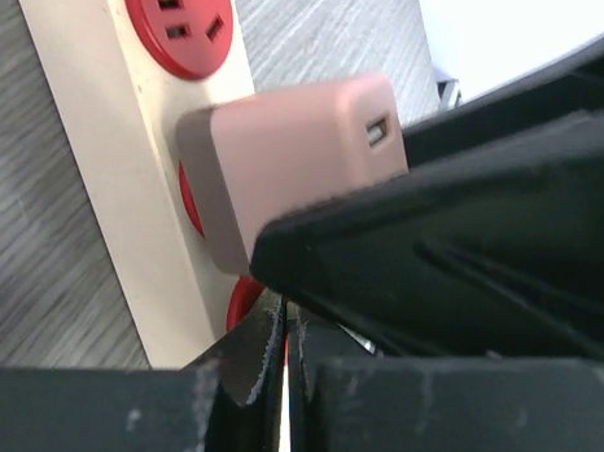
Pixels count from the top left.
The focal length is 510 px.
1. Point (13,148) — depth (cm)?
11.5 centimetres
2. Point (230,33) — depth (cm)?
13.4 centimetres
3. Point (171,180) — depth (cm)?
11.8 centimetres
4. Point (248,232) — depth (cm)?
11.1 centimetres
